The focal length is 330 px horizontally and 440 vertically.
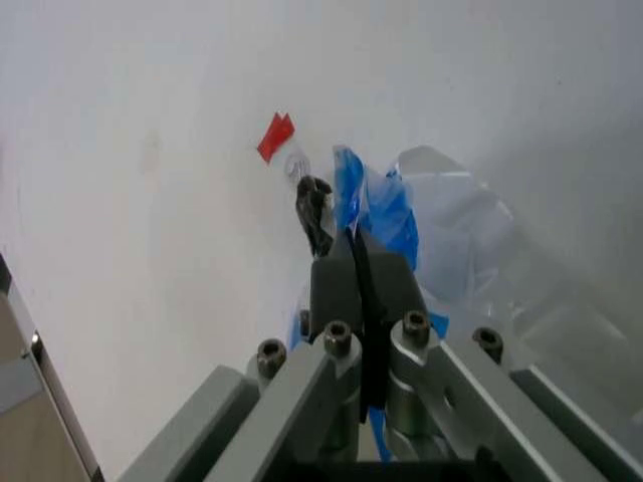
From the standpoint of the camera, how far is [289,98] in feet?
1.38

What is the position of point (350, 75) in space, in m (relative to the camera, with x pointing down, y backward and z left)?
(-0.146, -0.379, -0.039)

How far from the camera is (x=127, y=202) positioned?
24.25 inches

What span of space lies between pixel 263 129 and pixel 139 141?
276mm

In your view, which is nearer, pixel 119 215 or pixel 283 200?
pixel 283 200

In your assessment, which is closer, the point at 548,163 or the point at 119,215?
the point at 548,163

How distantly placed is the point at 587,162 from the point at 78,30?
0.82 metres

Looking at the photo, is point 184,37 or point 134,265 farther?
point 134,265

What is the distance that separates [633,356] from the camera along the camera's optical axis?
242 millimetres

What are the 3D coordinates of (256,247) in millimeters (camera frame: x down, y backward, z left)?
(5, -477, 87)

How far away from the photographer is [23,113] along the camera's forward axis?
0.76m

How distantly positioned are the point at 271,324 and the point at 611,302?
0.39 meters

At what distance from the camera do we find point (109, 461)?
77.4 cm

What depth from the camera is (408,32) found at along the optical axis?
0.34 meters

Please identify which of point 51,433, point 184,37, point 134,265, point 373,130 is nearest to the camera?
point 373,130

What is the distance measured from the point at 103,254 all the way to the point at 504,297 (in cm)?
72.2

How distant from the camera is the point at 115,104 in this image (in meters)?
0.60

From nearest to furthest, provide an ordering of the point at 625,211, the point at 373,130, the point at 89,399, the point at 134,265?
the point at 625,211
the point at 373,130
the point at 134,265
the point at 89,399

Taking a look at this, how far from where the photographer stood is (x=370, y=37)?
362 millimetres

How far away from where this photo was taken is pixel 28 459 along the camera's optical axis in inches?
66.77

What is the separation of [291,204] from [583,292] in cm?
32.2

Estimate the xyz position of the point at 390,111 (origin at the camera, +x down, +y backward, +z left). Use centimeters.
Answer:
(-10.9, -36.2, -8.2)

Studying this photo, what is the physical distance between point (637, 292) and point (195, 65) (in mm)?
558
